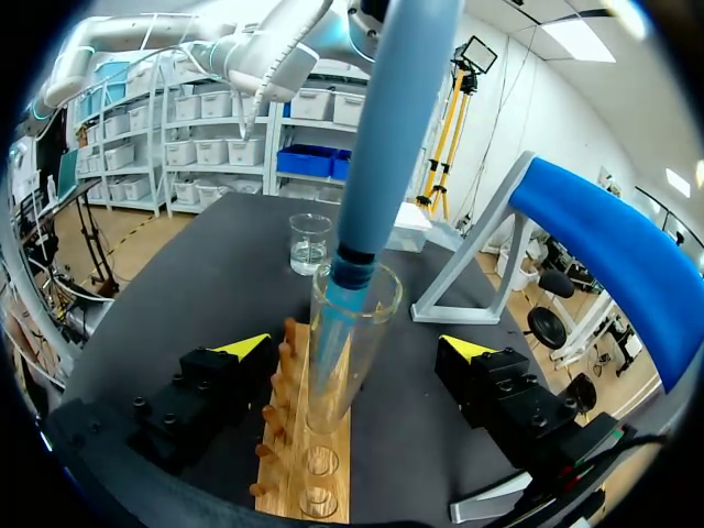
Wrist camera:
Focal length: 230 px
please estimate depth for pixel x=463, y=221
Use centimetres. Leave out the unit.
238.9
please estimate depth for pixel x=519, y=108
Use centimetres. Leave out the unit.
169.1
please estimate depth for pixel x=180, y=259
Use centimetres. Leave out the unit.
33.1
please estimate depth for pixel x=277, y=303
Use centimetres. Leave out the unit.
30.8
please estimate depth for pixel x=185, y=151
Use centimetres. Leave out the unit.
146.1
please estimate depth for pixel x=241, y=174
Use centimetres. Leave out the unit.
189.0
